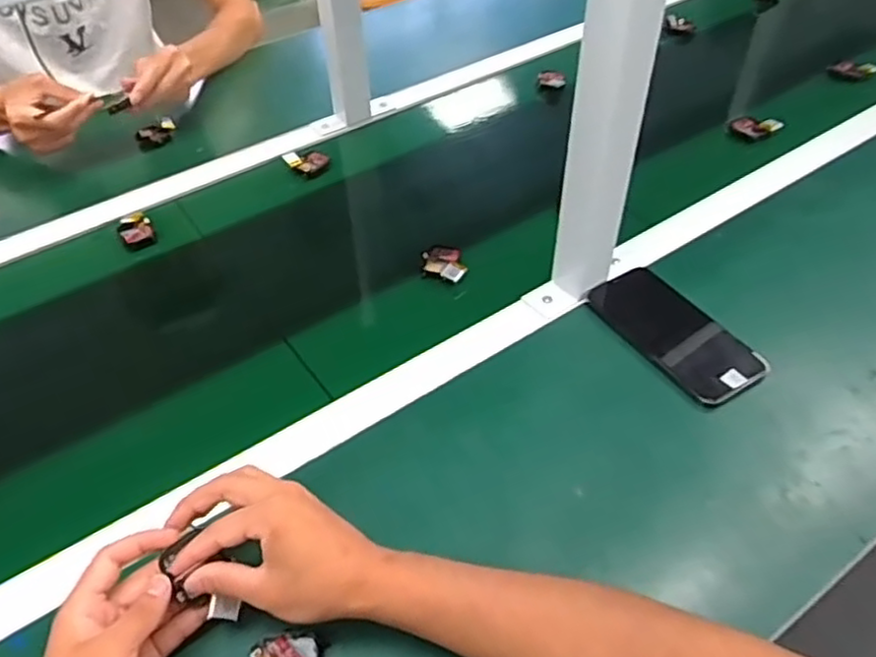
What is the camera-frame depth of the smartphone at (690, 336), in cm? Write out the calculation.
Opposite edges: (608, 281), (743, 391)
Physical size across the line of sight ~ 16.3 cm
Size in pixels = sqrt((743 - 608)**2 + (391 - 281)**2) = 174 px
Focal length ~ 670 px
Depth = focal length * physical size / size in pixels = 670 * 16.3 / 174 = 62.8 cm
